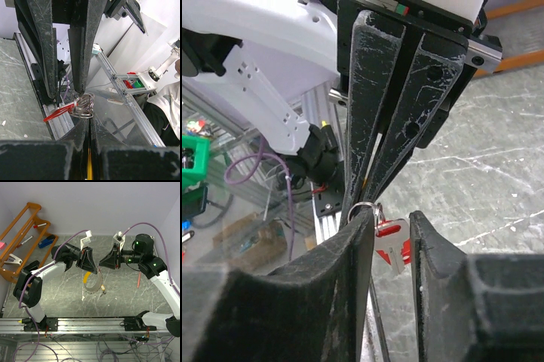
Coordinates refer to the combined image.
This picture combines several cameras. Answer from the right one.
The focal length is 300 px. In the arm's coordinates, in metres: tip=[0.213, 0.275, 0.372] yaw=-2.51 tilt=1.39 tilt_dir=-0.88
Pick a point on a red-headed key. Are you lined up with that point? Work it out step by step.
Red-headed key: at (391, 239)
Where the gripper would land if lowered vertically: (479, 297)
Gap right in the picture ≈ -0.015 m
Gap up in the picture ≈ -0.003 m
Picture right, in the arm's axes = (cos(yaw), sin(yaw)) = (cos(-2.51), sin(-2.51)) = (-0.807, -0.590)
Picture up, in the arm's axes = (-sin(yaw), cos(yaw)) = (0.590, -0.807)
Move = gap right × picture right + gap up × picture up = -0.015 × (-0.807, -0.590) + (-0.003) × (0.590, -0.807) = (0.010, 0.011) m
New position = tip + move = (0.213, 0.275) + (0.010, 0.011) = (0.223, 0.286) m
Distance to move = √(0.010² + 0.011²) = 0.015 m
Lined up (within 0.02 m)? 0.015 < 0.02, so yes
